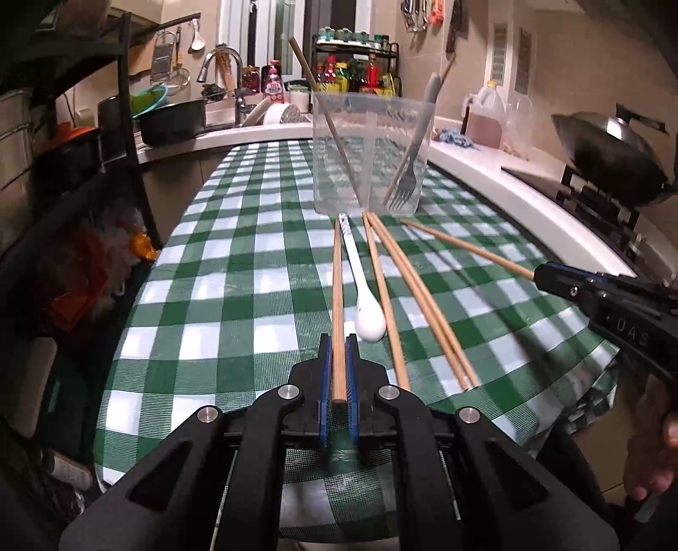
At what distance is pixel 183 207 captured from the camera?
2.390 ft

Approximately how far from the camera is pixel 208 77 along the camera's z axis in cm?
85.2

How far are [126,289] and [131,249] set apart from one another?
14.9cm

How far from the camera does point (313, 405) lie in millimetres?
75

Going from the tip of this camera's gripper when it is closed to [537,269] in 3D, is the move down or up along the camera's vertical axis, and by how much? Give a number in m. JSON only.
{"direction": "up", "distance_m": 0.039}

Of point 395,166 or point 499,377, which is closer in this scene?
point 499,377

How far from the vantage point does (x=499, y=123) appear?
658 millimetres

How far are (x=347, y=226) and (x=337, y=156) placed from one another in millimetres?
84

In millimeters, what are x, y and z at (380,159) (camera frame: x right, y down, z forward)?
(49, -138, 286)

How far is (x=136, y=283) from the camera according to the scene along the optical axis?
25.55 inches

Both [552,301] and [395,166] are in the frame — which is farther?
[395,166]

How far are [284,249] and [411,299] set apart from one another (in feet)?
0.434

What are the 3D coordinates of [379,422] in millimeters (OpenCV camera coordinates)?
(12, 43, 68)

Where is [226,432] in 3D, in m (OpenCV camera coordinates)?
(-0.034, 0.047, 0.062)

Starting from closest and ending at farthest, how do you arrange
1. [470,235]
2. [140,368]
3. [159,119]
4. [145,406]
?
[145,406], [140,368], [470,235], [159,119]

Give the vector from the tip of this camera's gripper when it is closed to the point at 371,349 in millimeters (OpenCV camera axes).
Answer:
(22, 16, 42)

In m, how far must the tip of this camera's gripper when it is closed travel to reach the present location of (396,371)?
0.050

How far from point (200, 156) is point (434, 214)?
68.2 centimetres

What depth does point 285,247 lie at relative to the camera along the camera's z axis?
26.0cm

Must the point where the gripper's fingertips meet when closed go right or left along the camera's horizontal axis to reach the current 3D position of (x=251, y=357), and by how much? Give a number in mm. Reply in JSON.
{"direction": "left", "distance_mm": 59}

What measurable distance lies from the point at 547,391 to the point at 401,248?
20.1 cm

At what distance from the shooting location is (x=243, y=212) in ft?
1.056

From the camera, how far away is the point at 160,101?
2.411 ft

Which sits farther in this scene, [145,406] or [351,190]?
[351,190]

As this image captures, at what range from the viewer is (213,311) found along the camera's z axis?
0.189m

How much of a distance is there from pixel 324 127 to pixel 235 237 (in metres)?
0.157

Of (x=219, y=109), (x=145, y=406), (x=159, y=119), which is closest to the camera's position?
(x=145, y=406)
